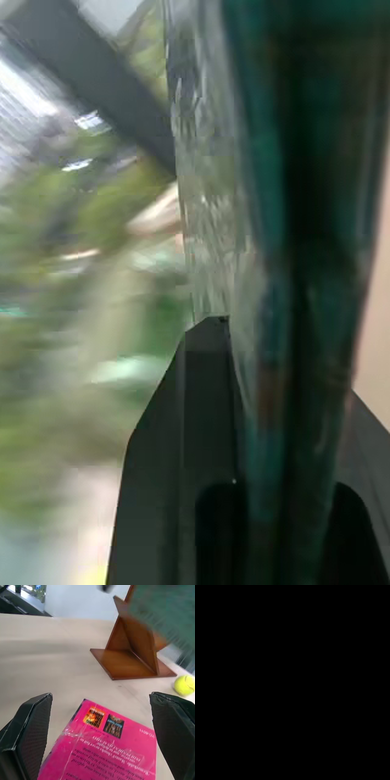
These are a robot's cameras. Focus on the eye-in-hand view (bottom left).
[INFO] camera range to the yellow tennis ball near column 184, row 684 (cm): 46.0
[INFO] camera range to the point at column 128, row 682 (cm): 43.9
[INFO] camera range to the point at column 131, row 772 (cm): 20.9
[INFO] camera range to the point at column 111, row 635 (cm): 48.7
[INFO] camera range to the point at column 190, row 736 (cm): 6.5
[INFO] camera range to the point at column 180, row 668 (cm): 65.6
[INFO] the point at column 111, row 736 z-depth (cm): 24.6
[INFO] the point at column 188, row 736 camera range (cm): 6.6
